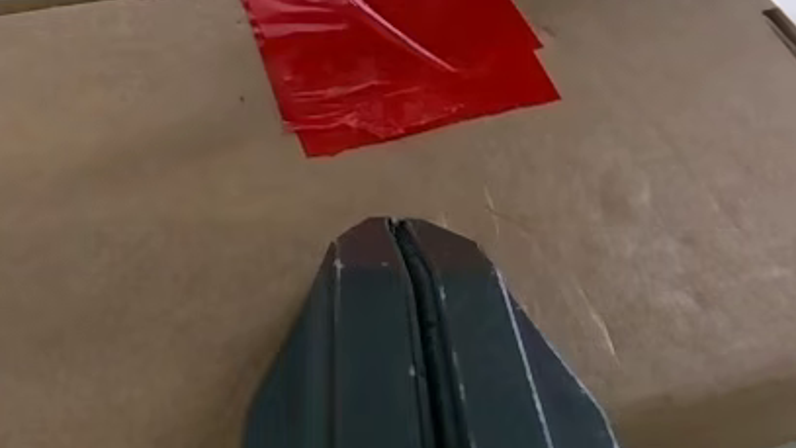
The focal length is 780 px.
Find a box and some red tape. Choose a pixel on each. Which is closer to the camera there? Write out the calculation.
Box: pixel (708, 225), depth ~ 10.7 cm
Red tape: pixel (392, 38), depth ~ 12.9 cm
Comparison: 10.7 < 12.9
Closer: box
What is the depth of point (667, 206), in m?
0.109
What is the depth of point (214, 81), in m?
0.122
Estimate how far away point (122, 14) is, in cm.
13.1
